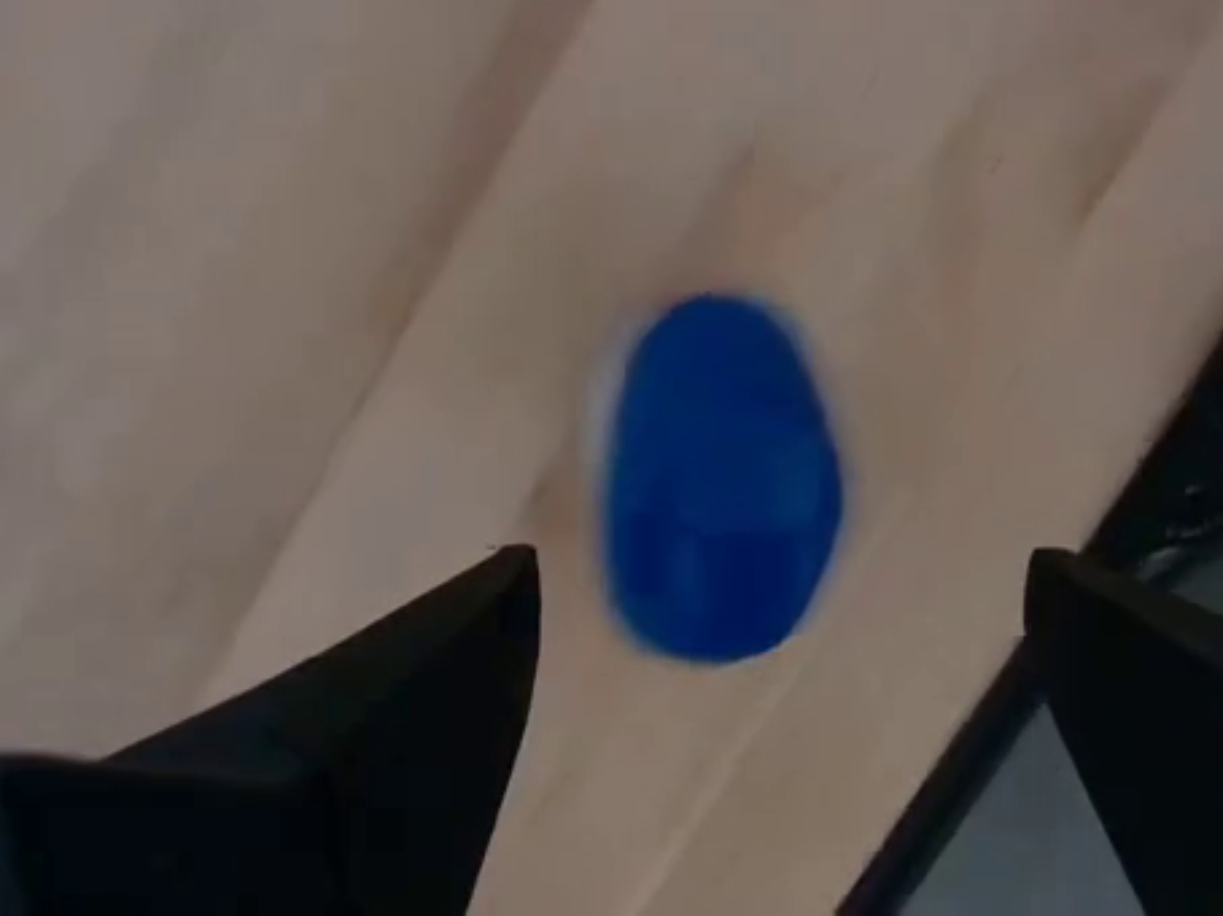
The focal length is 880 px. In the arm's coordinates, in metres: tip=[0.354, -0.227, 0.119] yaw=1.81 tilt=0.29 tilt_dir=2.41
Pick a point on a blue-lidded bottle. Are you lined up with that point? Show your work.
Blue-lidded bottle: at (717, 475)
Where the gripper would land: (738, 527)
Error right in the picture ≈ -0.003 m
Error up in the picture ≈ 0.008 m
Picture right, in the arm's axes = (cos(yaw), sin(yaw)) = (cos(1.81), sin(1.81)) = (-0.237, 0.972)
Picture up, in the arm's axes = (-sin(yaw), cos(yaw)) = (-0.972, -0.237)
Move = error right × picture right + error up × picture up = -0.003 × (-0.237, 0.972) + 0.008 × (-0.972, -0.237) = (-0.007, -0.005) m
Goal = tip + move = (0.354, -0.227) + (-0.007, -0.005) = (0.347, -0.232) m
Distance to move = √((-0.007)² + (-0.005)²) = 0.009 m
Lined up (within 0.02 m)? 0.009 < 0.02, so yes
